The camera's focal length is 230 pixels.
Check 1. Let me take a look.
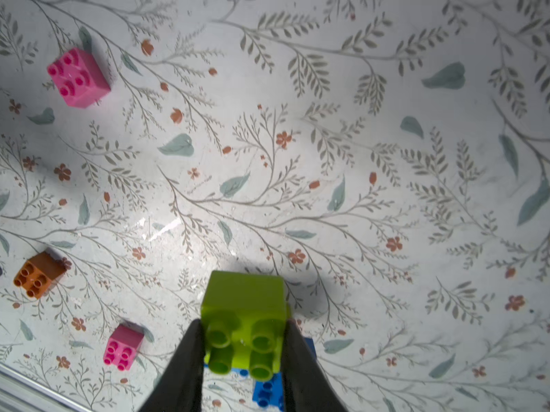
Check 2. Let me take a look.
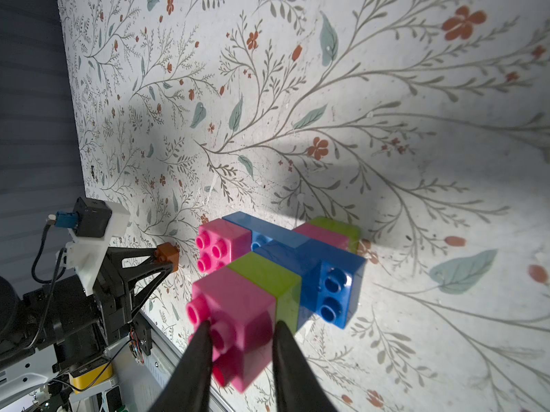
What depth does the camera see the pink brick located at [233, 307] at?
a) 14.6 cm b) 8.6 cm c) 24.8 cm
b)
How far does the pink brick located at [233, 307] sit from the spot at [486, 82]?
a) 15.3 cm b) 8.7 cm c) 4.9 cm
a)
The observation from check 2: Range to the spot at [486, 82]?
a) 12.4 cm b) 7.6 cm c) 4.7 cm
a)
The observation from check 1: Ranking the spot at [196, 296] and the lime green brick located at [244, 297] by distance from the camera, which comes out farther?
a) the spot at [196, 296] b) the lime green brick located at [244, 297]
a)
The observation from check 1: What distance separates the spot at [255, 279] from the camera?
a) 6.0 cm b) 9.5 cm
b)
